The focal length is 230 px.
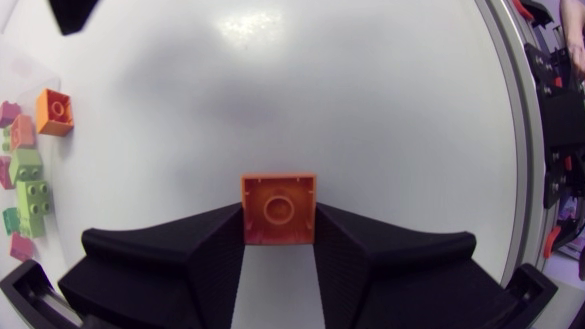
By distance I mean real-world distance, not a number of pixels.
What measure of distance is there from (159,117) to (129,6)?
0.384 feet

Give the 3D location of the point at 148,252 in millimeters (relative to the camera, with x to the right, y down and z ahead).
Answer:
(-29, 19, 37)

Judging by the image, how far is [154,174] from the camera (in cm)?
12.4

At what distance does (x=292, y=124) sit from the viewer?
12.9 cm

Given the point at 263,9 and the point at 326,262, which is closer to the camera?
the point at 326,262

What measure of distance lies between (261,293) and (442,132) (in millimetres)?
165

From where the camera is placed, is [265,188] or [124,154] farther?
[124,154]

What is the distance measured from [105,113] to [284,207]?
0.144 m

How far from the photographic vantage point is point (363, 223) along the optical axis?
7.0 centimetres

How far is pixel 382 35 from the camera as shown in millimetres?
133

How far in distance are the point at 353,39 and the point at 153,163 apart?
154mm

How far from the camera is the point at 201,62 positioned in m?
0.125

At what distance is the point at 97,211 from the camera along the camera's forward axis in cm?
12.1

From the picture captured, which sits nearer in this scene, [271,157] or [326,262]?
[326,262]

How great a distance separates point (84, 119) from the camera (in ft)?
0.390

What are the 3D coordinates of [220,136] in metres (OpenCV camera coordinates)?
(-0.042, -0.016, 0.127)

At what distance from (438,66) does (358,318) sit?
17.3cm

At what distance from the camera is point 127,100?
0.122 meters

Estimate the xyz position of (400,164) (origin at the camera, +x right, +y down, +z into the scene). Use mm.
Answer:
(69, 1, 134)

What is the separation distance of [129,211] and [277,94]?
0.414 ft

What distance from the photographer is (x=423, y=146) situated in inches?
5.32
